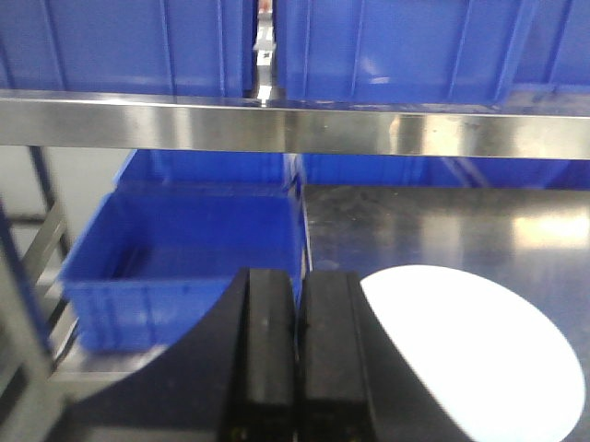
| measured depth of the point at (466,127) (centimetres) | 56.4 |
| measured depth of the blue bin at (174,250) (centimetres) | 107.3 |
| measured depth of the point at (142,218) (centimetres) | 104.3 |
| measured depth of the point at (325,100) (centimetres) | 57.7 |
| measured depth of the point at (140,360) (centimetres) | 81.8 |
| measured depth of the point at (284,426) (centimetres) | 7.7 |
